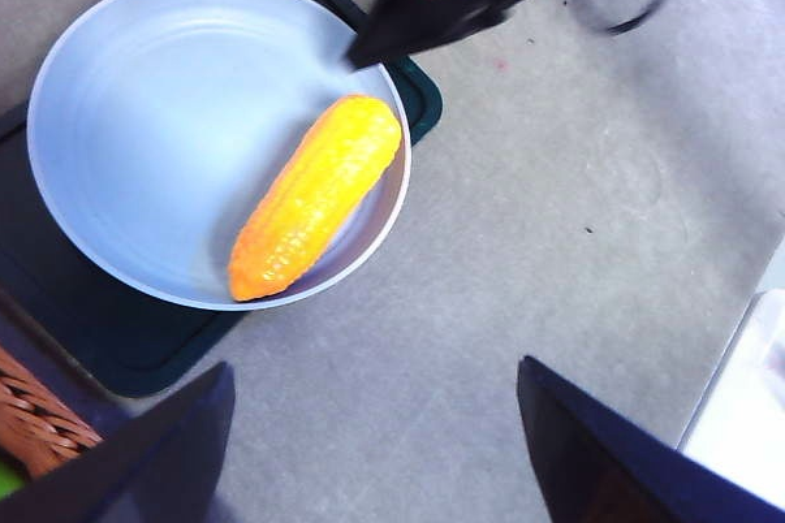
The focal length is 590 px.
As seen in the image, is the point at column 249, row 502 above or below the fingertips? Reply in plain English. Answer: The point at column 249, row 502 appears below the fingertips in the image.
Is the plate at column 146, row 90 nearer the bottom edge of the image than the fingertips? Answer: No.
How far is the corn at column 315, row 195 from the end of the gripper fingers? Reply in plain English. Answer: It's 19.6cm.
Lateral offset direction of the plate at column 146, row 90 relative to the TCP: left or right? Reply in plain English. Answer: Left.
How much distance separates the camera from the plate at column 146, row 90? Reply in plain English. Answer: Estimated at 34.7cm.
